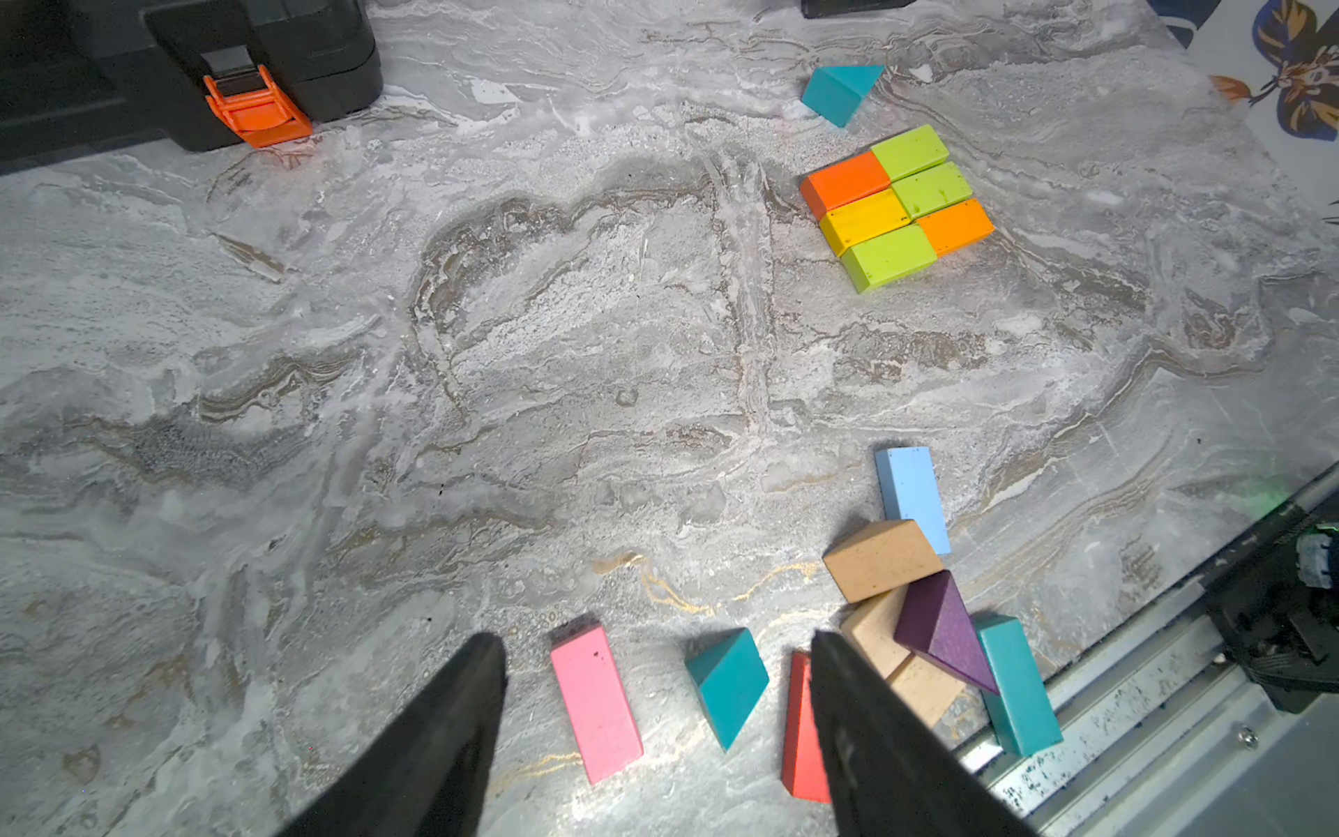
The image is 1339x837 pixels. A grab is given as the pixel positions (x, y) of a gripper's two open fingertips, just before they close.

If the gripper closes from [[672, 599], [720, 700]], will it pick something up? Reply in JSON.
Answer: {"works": false, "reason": "finger_hits_object"}

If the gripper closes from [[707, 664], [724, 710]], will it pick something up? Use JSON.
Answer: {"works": false, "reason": "too_narrow"}

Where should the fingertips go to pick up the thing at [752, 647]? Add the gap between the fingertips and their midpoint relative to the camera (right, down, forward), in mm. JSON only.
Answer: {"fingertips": [[708, 626], [756, 730]], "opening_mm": 53, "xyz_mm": [39, 141, 251]}

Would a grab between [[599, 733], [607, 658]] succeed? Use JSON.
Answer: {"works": false, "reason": "too_narrow"}

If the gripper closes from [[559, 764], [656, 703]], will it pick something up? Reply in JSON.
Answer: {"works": true}

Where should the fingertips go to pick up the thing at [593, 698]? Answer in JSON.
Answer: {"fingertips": [[550, 721], [642, 672]]}

